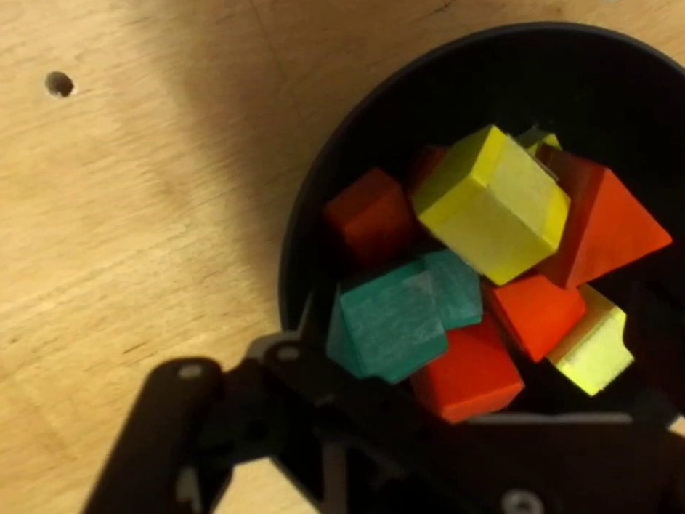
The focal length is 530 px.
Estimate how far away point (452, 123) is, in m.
0.221
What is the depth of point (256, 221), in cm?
22.8
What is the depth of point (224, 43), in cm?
20.9
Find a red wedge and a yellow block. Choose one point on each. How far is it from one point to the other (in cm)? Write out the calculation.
Red wedge: at (608, 234), depth ~ 17.5 cm
Yellow block: at (491, 208), depth ~ 16.1 cm
Difference across the image ~ 4.2 cm
Depth difference = 17.5 - 16.1 = 1.4 cm
Distance = sqrt(difference across the image**2 + depth difference**2) = sqrt(4.2**2 + 1.4**2) = 4.4 cm
